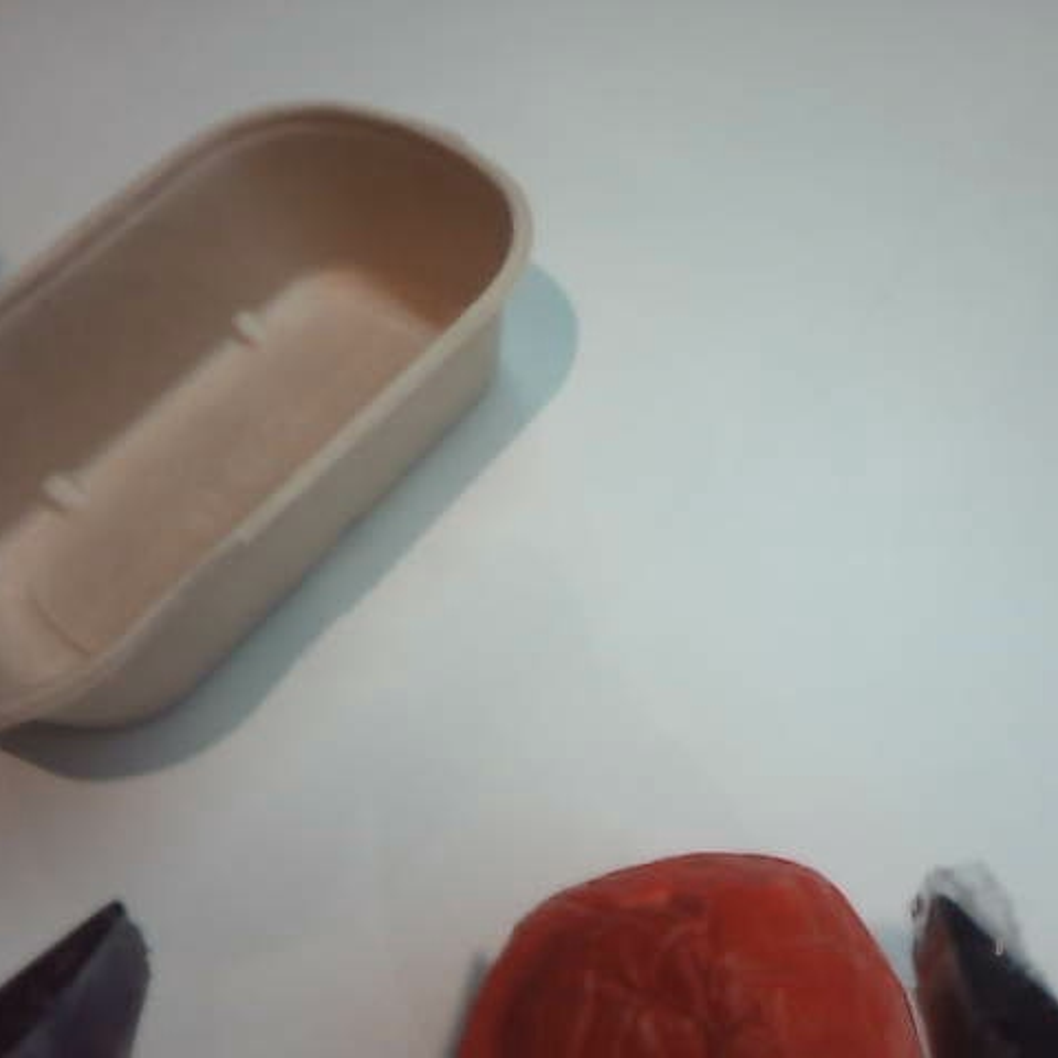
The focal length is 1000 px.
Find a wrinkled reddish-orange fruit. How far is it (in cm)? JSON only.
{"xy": [710, 953], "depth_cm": 13.8}
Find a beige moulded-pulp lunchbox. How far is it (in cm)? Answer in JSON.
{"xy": [166, 417], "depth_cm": 29.3}
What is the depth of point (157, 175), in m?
0.276
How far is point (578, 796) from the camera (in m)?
0.225
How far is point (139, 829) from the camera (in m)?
0.230
